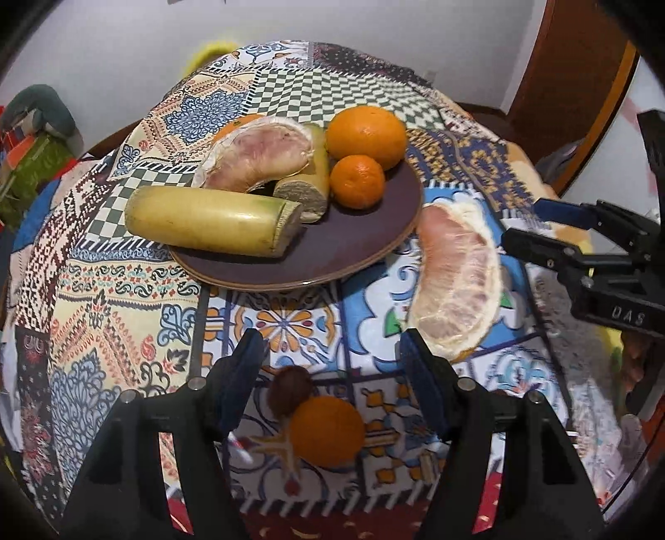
Is the camera closer to pixel <326, 121> than to pixel <151, 178>? Answer yes or no.
No

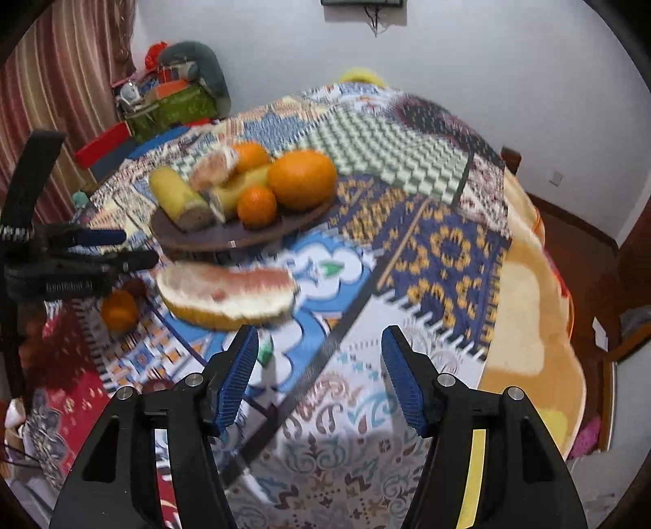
Is the camera closer to pixel <207, 271> than to pixel <490, 116>? Answer yes or no.
Yes

